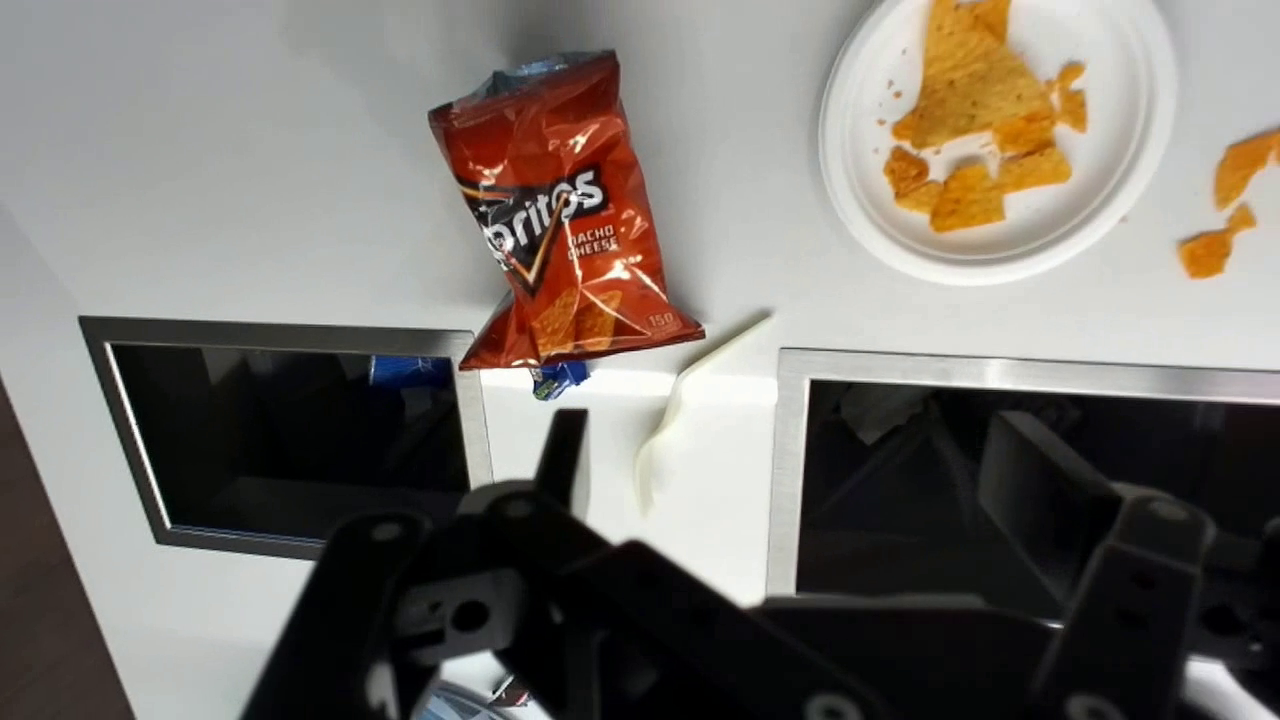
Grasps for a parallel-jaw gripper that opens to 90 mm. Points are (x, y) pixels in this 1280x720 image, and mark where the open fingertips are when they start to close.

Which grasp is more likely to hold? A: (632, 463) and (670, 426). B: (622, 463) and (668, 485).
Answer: B

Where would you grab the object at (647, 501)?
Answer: [[626, 421], [686, 447]]

